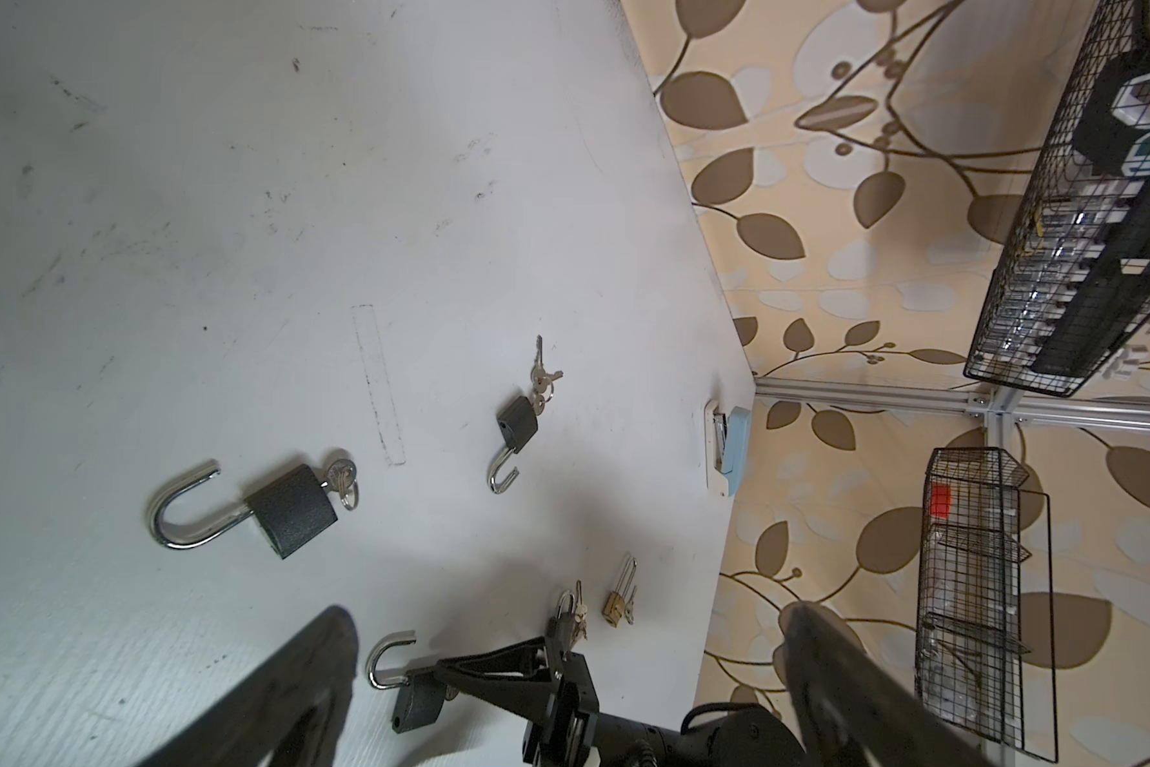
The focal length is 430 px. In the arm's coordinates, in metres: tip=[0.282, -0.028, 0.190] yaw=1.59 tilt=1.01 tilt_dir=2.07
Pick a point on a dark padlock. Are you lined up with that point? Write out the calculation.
Dark padlock: at (291, 506)
Going straight down, the gripper lands at: (243, 492)
Offset right in the image ≈ 0.016 m
Offset up in the image ≈ -0.008 m
Image right, in the arm's axes = (cos(yaw), sin(yaw)) = (cos(1.59), sin(1.59)) = (-0.019, 1.000)
Image up, in the arm's axes = (-sin(yaw), cos(yaw)) = (-1.000, -0.019)
Move = offset right · image right + offset up · image up = 0.016 · (-0.019, 1.000) + (-0.008) · (-1.000, -0.019) = (0.008, 0.016) m
Goal = tip + move = (0.282, -0.028) + (0.008, 0.016) = (0.290, -0.012) m
Distance to move = √(0.008² + 0.016²) = 0.018 m
Lined up (within 0.02 m)? 0.018 < 0.02, so yes
